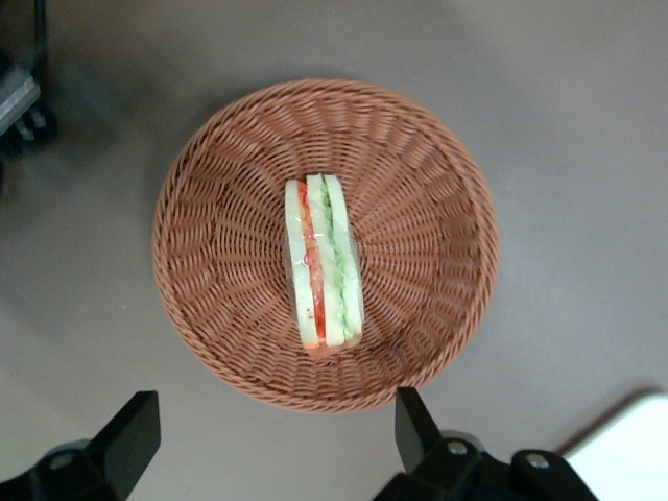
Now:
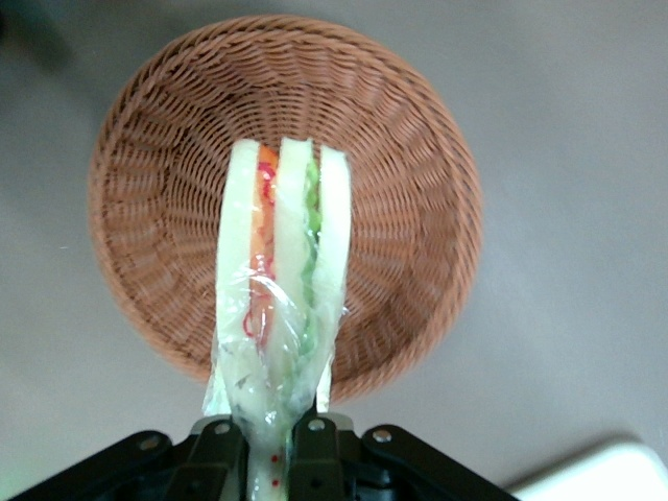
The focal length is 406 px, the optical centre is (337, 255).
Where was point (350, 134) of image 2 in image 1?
[369, 165]
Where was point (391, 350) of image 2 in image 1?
[437, 347]
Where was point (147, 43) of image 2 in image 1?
[182, 117]
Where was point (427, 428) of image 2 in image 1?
[474, 414]
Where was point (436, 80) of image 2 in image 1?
[434, 109]
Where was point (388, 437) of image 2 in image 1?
on the gripper
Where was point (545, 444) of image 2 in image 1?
[582, 409]
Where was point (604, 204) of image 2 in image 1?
[593, 188]
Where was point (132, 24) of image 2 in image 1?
[167, 103]
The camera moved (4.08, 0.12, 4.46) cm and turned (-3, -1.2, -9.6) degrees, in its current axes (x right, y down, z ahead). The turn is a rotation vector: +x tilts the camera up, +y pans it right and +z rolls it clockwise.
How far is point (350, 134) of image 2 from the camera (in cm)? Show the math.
In image 1: (369, 165)
Lens distortion: small
Corrected for the turn = (369, 165) rotated by (3, 1.2, 9.6) degrees = (395, 150)
Disparity in x = 395 − 350 = 45 px
Pixels from centre = 395 − 337 = 58 px
Depth = (focal length × move right − pixels from centre × move ahead) / disparity = (406 × 4.08 − 58 × 4.46) / 45 = (1656.48 − 258.68) / 45 = 1397.8 / 45 = 31.1 cm
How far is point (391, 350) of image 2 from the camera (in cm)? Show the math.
In image 1: (437, 347)
Lens distortion: small
Corrected for the turn = (437, 347) rotated by (3, 1.2, 9.6) degrees = (430, 341)
Disparity in x = 430 − 391 = 39 px
Pixels from centre = 430 − 337 = 93 px
Depth = (focal length × move right − pixels from centre × move ahead) / disparity = (406 × 4.08 − 93 × 4.46) / 39 = (1656.48 − 414.78) / 39 = 1241.7 / 39 = 31.8 cm
